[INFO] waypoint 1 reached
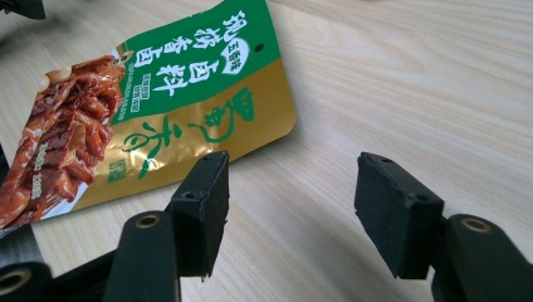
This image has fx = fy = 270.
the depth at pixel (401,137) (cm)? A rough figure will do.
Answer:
15
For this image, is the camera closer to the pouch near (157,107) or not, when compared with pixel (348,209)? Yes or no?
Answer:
No.
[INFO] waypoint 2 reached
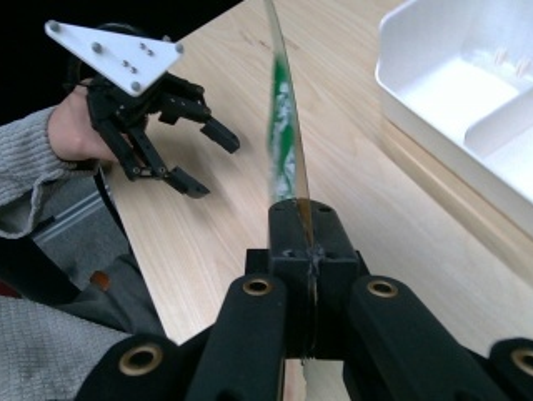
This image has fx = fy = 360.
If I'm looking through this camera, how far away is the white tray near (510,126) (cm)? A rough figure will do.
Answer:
29
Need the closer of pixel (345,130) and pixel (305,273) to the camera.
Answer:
pixel (305,273)
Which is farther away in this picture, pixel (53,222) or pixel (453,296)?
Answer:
pixel (53,222)
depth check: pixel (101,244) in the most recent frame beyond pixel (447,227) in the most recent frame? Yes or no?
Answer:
Yes.
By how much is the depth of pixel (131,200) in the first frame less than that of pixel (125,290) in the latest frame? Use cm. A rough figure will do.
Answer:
27
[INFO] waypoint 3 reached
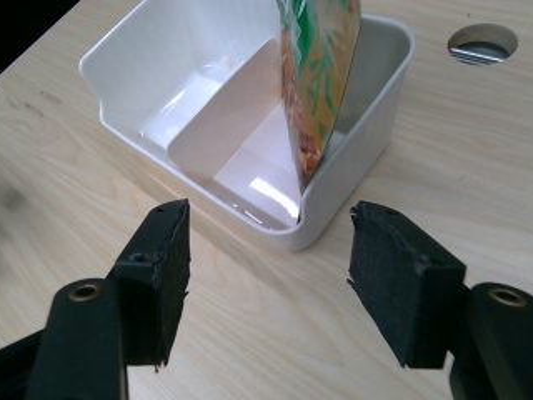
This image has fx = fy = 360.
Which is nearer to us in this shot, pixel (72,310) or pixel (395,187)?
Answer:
pixel (72,310)
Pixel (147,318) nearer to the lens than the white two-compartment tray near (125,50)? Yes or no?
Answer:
Yes.
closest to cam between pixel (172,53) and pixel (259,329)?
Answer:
pixel (259,329)
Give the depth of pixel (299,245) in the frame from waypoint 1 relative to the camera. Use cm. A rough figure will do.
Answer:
13
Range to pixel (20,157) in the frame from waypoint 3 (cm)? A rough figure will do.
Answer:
39
